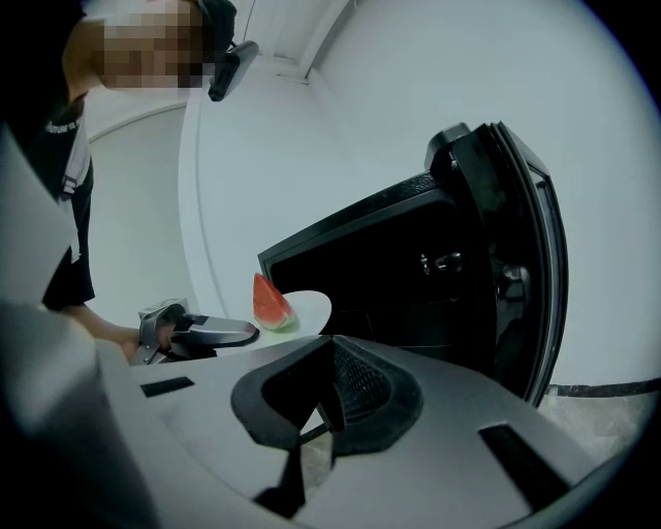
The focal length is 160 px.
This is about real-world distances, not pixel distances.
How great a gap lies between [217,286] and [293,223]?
47.4 cm

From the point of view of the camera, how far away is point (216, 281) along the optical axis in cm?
59.2

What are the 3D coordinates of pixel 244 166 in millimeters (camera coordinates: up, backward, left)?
(511, -701, 472)

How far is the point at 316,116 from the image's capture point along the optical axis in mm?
963

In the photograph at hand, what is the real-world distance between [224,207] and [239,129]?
0.550 metres

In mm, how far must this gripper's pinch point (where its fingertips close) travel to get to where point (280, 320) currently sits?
80

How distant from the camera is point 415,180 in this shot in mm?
232

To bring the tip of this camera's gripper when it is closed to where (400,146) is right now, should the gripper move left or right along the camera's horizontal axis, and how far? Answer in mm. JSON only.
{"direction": "right", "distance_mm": 380}

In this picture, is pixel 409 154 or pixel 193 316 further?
pixel 409 154

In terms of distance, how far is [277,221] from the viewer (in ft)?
2.456

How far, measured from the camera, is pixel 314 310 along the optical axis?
19.2 centimetres

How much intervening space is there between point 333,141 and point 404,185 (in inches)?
42.01

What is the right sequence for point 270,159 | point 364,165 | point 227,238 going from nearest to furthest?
1. point 227,238
2. point 270,159
3. point 364,165

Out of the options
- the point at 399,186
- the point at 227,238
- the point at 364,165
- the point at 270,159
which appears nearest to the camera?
the point at 399,186

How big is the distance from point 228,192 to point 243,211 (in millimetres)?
129

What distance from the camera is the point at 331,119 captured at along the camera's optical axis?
102.3 cm

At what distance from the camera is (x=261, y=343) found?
161mm

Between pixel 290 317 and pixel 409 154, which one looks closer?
pixel 290 317

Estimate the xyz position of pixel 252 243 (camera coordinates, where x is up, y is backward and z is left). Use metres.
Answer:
(0.086, -0.685, 0.373)

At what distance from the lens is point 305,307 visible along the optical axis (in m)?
0.202

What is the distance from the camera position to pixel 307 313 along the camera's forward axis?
0.625 ft

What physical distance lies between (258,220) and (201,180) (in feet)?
1.249

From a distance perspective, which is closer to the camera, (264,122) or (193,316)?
(193,316)

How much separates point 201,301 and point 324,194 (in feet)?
2.766

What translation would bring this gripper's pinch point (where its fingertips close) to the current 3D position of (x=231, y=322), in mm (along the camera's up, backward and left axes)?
(-23, -61, 117)

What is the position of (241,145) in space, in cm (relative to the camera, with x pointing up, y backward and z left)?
(67.1, -70.1, 52.2)

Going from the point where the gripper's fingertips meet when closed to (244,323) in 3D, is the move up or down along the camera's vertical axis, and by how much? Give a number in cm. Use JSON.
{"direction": "down", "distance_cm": 2.6}
